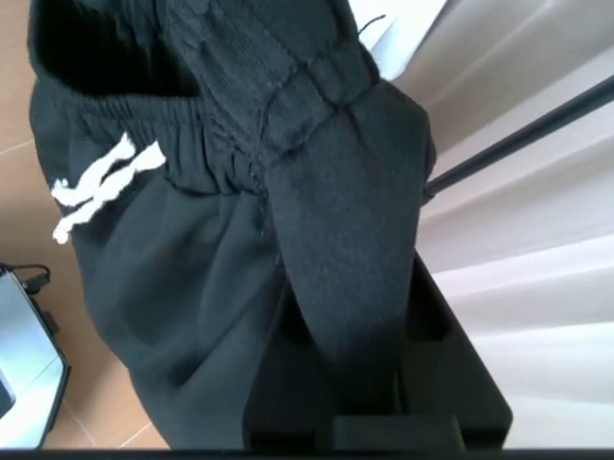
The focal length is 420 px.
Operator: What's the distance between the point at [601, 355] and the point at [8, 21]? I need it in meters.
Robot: Around 1.695 meters.
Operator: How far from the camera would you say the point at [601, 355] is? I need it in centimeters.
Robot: Around 72.4 centimeters.
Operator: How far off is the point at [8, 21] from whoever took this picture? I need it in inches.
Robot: Around 47.7 inches.
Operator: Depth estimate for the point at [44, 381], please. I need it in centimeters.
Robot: Around 81.3 centimeters.
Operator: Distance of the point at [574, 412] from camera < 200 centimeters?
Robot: Yes.
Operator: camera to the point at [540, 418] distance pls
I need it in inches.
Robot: Around 38.2 inches.
